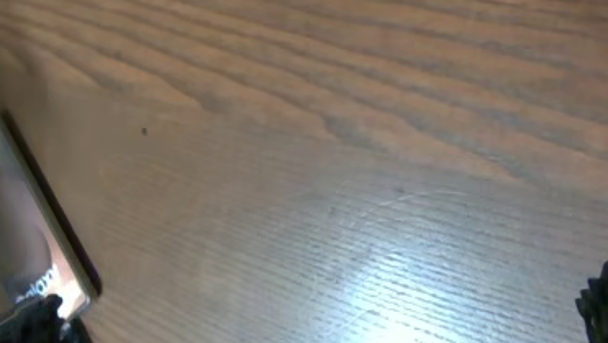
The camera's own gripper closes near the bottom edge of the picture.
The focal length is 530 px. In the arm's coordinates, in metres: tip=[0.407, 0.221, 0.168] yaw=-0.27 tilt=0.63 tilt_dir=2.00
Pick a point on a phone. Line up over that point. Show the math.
Phone: pixel (23, 240)
Going straight down, the gripper lands at: (465, 219)
Error right in the picture: about -0.309 m
Error up in the picture: about -0.032 m
Picture right, in the arm's axes = (cos(yaw), sin(yaw)) = (cos(-0.27), sin(-0.27)) = (0.964, -0.267)
Picture up, in the arm's axes = (-sin(yaw), cos(yaw)) = (0.267, 0.964)
Move = error right * picture right + error up * picture up = -0.309 * (0.964, -0.267) + (-0.032) * (0.267, 0.964) = (-0.306, 0.052) m
Target = tip + move = (0.407, 0.221) + (-0.306, 0.052) = (0.101, 0.273) m
Length of the move = sqrt((-0.306)^2 + 0.052^2) = 0.310 m
Lined up before the move (within 0.02 m)? 0.310 >= 0.02, so no
